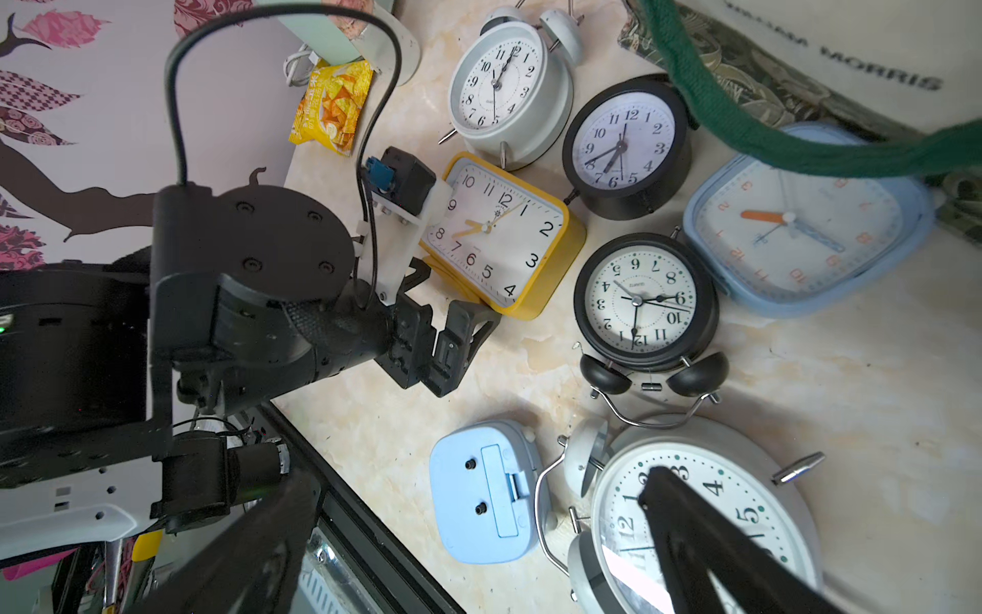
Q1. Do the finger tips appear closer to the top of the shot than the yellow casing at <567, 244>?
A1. No.

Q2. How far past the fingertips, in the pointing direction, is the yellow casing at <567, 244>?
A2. Approximately 8.3 inches.

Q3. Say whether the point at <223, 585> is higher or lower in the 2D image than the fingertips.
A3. Lower.

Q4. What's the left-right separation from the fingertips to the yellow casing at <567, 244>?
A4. Right 2.8 inches.

